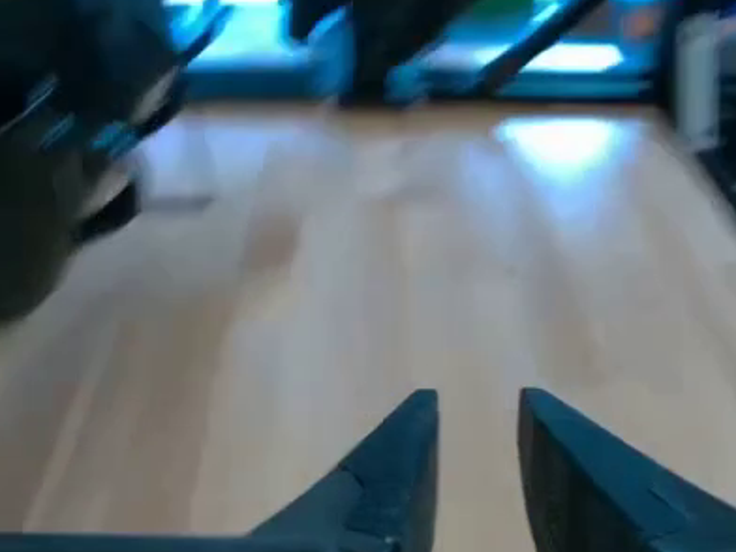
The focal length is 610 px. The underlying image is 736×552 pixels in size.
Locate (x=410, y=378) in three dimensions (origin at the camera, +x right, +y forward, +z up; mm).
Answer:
(31, 432, -74)

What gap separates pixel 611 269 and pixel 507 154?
7.78 inches

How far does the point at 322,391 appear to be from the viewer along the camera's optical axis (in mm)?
425

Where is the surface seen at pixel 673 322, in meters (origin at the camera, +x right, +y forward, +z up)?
(0.248, 0.472, -0.037)

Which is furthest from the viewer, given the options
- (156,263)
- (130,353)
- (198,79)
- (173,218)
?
(198,79)

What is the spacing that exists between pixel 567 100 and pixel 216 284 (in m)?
0.499

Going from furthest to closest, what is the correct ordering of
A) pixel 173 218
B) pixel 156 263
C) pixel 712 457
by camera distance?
pixel 173 218 → pixel 156 263 → pixel 712 457

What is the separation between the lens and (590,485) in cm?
6.7

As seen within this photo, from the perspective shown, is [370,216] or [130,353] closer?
[130,353]

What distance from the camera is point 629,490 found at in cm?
6.5

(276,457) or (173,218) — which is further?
(173,218)

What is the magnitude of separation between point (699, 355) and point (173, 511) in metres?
0.386

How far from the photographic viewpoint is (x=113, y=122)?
12.30 inches

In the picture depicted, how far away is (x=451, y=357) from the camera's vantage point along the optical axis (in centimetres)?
44.6

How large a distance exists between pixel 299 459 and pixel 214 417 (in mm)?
67

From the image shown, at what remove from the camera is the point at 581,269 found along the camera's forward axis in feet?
1.706

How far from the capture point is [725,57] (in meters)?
0.776

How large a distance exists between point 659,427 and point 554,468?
370 mm

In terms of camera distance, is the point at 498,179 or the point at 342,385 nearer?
the point at 342,385

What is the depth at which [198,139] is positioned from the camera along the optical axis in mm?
676

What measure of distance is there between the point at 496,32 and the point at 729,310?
532mm

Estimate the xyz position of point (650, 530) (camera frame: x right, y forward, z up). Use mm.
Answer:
(28, 56, -25)

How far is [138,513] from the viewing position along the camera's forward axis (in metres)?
0.360
